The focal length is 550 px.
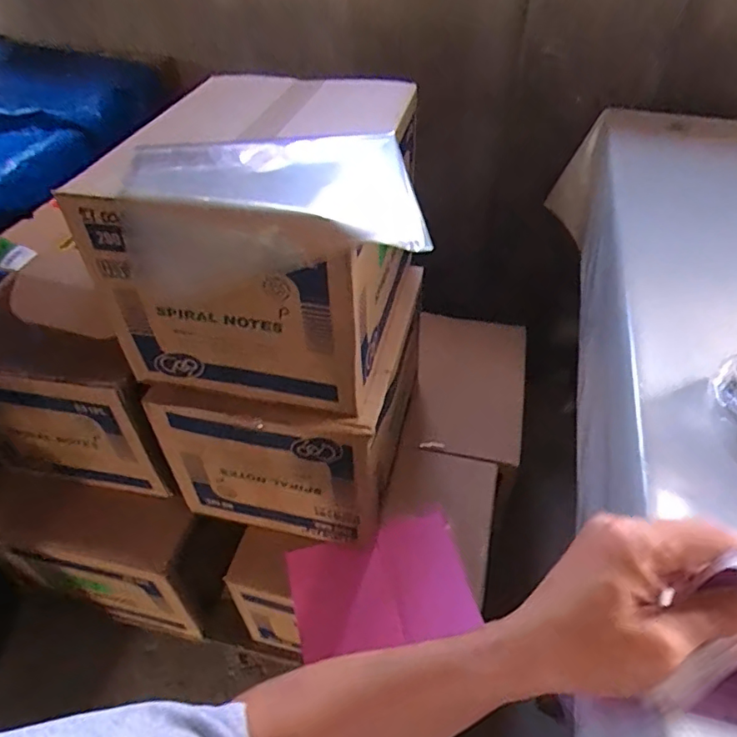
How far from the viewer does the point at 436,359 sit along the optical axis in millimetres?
1255

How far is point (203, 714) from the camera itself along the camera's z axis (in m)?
0.295

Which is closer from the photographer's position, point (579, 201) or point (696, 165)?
point (696, 165)

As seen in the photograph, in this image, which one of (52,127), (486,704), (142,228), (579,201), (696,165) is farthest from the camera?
(579,201)

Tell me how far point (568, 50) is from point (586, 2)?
0.288 feet

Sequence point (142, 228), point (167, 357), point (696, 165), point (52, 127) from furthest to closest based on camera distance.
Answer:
point (52, 127), point (696, 165), point (167, 357), point (142, 228)

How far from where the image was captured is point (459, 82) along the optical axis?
4.033 feet

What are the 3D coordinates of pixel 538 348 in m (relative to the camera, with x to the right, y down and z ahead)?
(0.395, -0.047, 1.276)

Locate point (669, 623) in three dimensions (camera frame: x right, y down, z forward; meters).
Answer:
(0.125, 0.106, 0.230)

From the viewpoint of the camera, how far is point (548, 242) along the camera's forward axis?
1.196m

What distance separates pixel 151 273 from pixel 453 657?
538 mm

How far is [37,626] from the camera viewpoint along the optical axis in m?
1.036

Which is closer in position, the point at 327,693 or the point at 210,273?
the point at 327,693

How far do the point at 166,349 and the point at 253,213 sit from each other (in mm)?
263

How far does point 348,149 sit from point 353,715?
55.2cm

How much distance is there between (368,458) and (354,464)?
0.022 meters

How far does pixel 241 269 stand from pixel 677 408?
498 mm

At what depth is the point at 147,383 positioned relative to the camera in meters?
0.774

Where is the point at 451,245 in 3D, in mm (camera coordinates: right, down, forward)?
(201, -298, 1337)

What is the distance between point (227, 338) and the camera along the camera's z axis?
0.691 metres

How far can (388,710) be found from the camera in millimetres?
281

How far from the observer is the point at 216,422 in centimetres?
76.3

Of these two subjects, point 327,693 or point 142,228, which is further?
point 142,228
